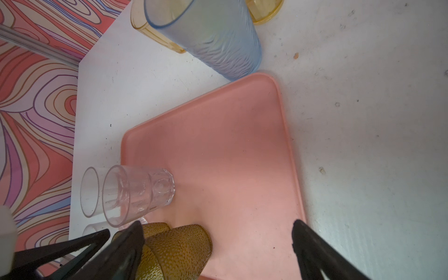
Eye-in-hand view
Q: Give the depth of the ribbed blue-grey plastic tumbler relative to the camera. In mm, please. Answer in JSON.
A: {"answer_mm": 137}
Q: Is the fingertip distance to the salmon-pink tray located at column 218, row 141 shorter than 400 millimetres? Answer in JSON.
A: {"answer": true}
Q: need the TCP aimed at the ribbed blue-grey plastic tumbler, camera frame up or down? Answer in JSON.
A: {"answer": "up"}
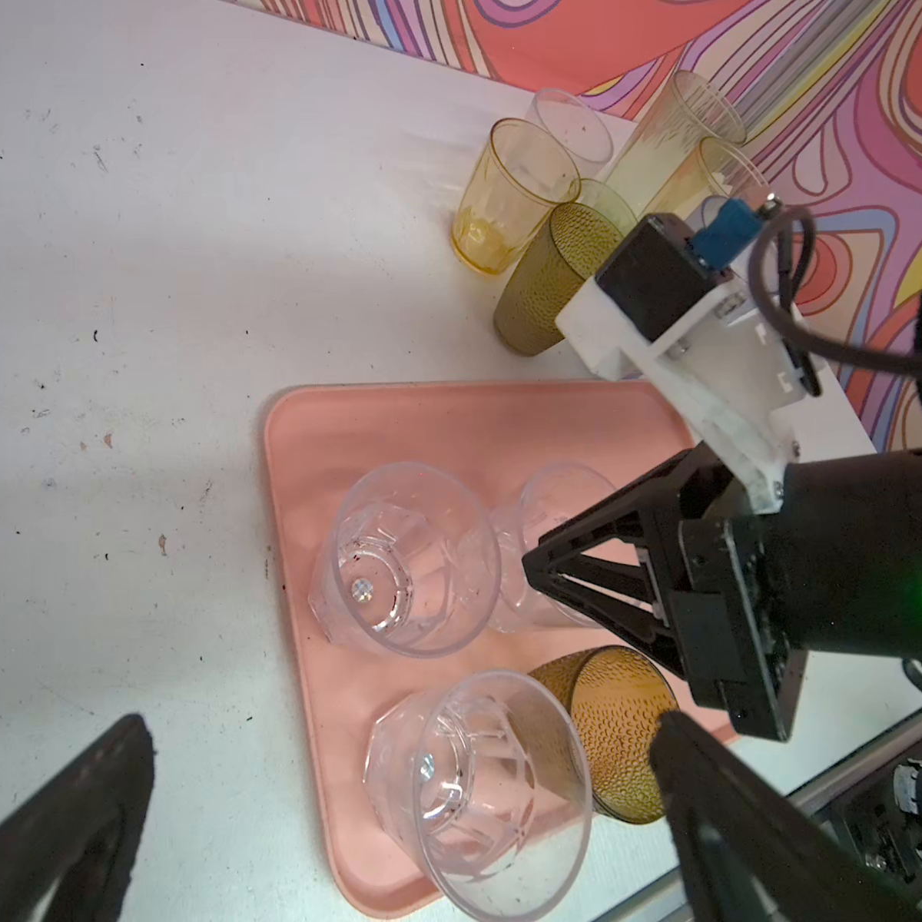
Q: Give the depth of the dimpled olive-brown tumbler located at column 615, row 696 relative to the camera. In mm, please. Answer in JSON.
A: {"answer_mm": 254}
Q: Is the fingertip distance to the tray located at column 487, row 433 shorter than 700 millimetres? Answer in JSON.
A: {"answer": true}
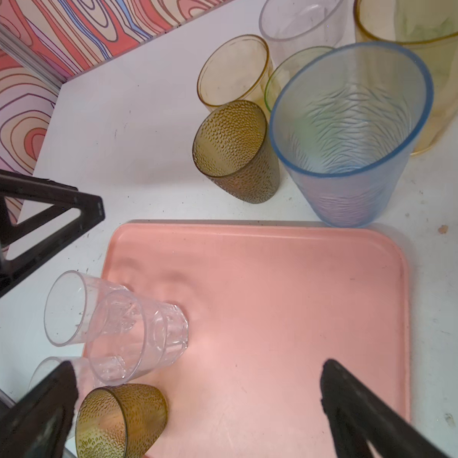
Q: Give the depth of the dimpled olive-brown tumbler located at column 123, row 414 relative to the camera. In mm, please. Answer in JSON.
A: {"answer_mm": 246}
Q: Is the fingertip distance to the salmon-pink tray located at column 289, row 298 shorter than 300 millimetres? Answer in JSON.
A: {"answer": true}
